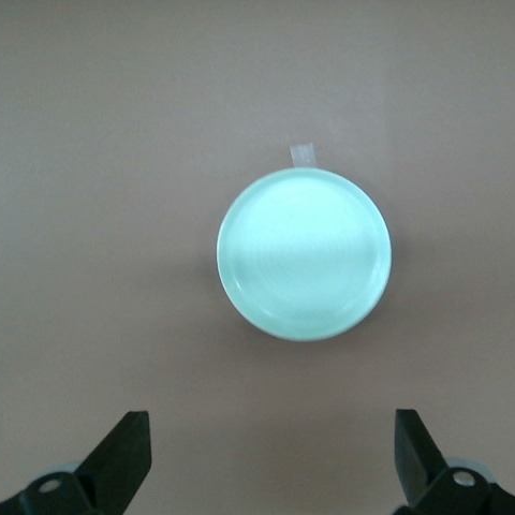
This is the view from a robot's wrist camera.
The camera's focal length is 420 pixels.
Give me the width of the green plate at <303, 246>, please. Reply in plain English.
For the green plate at <303, 246>, the width is 18.6 centimeters.
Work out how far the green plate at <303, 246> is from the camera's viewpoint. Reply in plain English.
From where the picture was taken, the green plate at <303, 246> is about 45.0 centimeters away.
